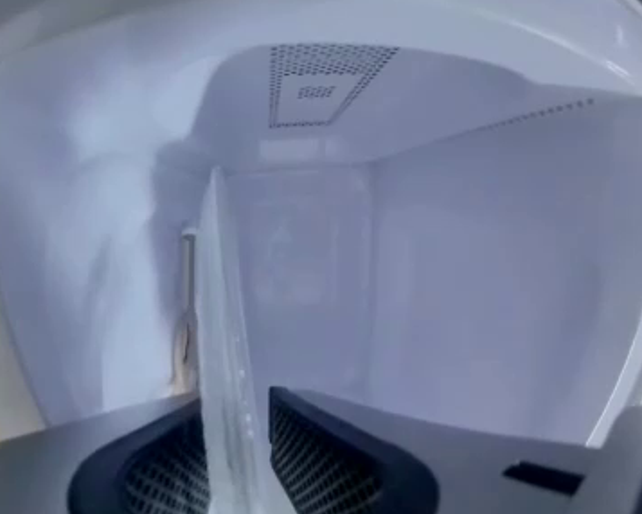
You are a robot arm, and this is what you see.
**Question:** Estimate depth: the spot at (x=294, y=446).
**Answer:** about 3.4 in

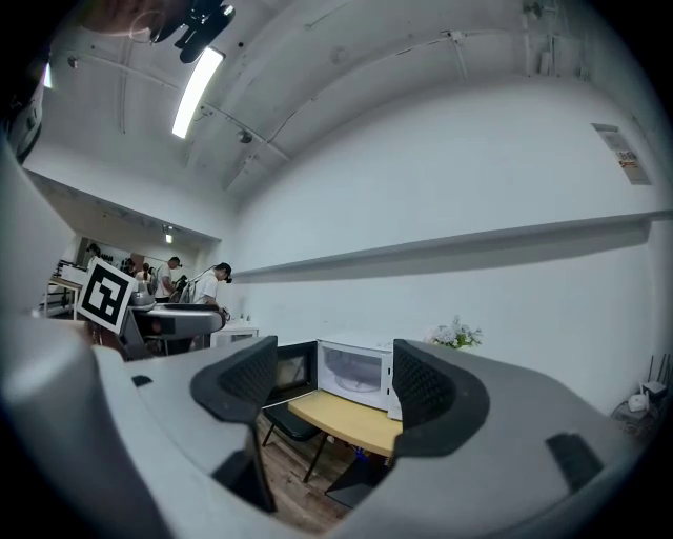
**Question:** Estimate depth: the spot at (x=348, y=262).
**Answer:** about 49.2 in

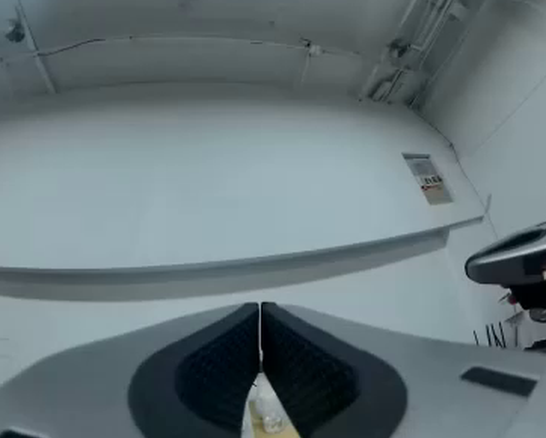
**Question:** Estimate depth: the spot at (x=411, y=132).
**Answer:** about 86.5 in

